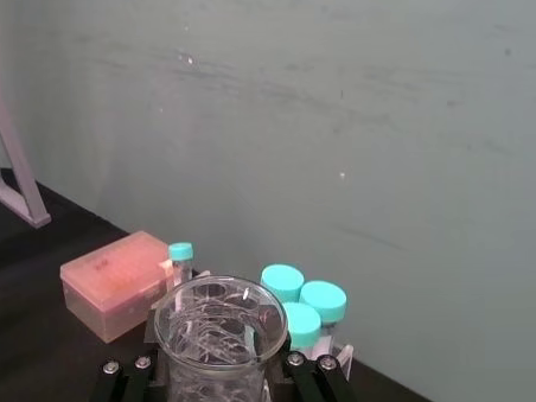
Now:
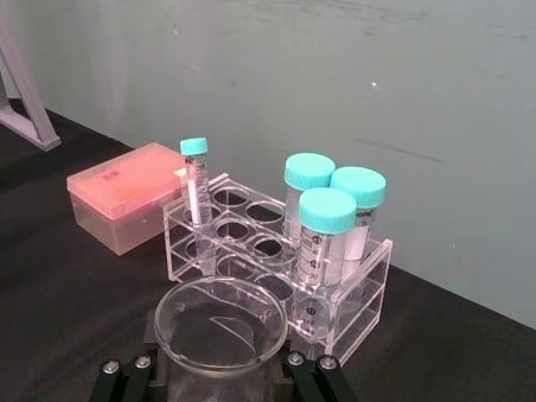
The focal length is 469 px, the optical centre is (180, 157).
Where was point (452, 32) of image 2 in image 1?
[409, 137]
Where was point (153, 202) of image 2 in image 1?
[140, 293]
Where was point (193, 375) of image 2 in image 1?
moved
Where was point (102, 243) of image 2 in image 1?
[90, 329]
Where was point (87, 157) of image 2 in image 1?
[75, 236]
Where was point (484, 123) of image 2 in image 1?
[439, 218]
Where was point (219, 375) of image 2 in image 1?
moved
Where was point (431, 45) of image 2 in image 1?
[391, 146]
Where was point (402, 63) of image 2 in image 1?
[367, 159]
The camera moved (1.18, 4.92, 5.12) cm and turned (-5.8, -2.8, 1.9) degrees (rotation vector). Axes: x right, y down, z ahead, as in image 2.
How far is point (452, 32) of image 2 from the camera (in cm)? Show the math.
Same point in image 1: (409, 137)
Lens distortion: small
Corrected for the turn = (409, 137) rotated by (5.8, 2.8, -1.9) degrees = (439, 80)
Shift in y = 80 − 32 = 48 px
Pixels from centre = 80 − 157 = -77 px
Depth = (focal length × move down − pixels from centre × move ahead) / shift = (469 × 4.92 − (-77) × 5.12) / 48 = (2307.48 − (-394.24)) / 48 = 2701.72 / 48 = 56.3 cm
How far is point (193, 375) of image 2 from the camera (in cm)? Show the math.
Same point in image 1: it moved, so can't triangulate
Estimated depth ≈ 12.9 cm
